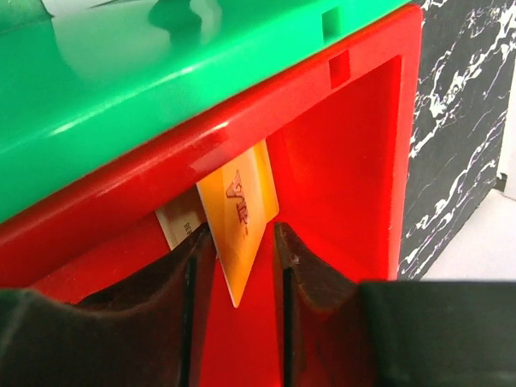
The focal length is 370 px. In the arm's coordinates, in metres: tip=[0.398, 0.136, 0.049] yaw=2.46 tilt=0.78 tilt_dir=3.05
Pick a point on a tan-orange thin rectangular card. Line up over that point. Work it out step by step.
Tan-orange thin rectangular card: pixel (244, 203)
Spot straight below the gripper: (234, 224)
Gap right in the image ≈ 0.010 m
Gap up in the image ≈ 0.003 m
Image right, in the arm's axes = (cos(yaw), sin(yaw)) = (cos(2.46), sin(2.46)) = (-0.777, 0.630)
Image up, in the arm's axes = (-sin(yaw), cos(yaw)) = (-0.630, -0.777)
Move = gap right × image right + gap up × image up = 0.010 × (-0.777, 0.630) + 0.003 × (-0.630, -0.777) = (-0.010, 0.004) m
Goal = tip + move = (0.398, 0.136) + (-0.010, 0.004) = (0.388, 0.140) m
Length of the move = √((-0.010)² + 0.004²) = 0.011 m
Lined up before moving (within 0.02 m)? 0.011 < 0.02, so yes
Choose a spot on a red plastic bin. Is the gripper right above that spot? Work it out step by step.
Red plastic bin: pixel (360, 148)
Spot straight below the gripper: (234, 224)
Gap right in the image ≈ 0.029 m
Gap up in the image ≈ 0.036 m
Image right, in the arm's axes = (cos(yaw), sin(yaw)) = (cos(2.46), sin(2.46)) = (-0.777, 0.630)
Image up, in the arm's axes = (-sin(yaw), cos(yaw)) = (-0.630, -0.777)
Move = gap right × image right + gap up × image up = 0.029 × (-0.777, 0.630) + 0.036 × (-0.630, -0.777) = (-0.045, -0.010) m
Goal = tip + move = (0.398, 0.136) + (-0.045, -0.010) = (0.353, 0.126) m
Length of the move = √((-0.045)² + (-0.010)²) = 0.046 m
Lined up (within 0.02 m)? 0.046 ≥ 0.02, so no
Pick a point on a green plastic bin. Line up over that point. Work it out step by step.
Green plastic bin: pixel (112, 79)
Spot straight below the gripper: (234, 224)
Gap right in the image ≈ -0.054 m
Gap up in the image ≈ 0.072 m
Image right, in the arm's axes = (cos(yaw), sin(yaw)) = (cos(2.46), sin(2.46)) = (-0.777, 0.630)
Image up, in the arm's axes = (-sin(yaw), cos(yaw)) = (-0.630, -0.777)
Move = gap right × image right + gap up × image up = -0.054 × (-0.777, 0.630) + 0.072 × (-0.630, -0.777) = (-0.003, -0.090) m
Goal = tip + move = (0.398, 0.136) + (-0.003, -0.090) = (0.395, 0.046) m
Length of the move = √((-0.003)² + (-0.090)²) = 0.090 m
Lined up before moving (within 0.02 m)? 0.090 ≥ 0.02, so no
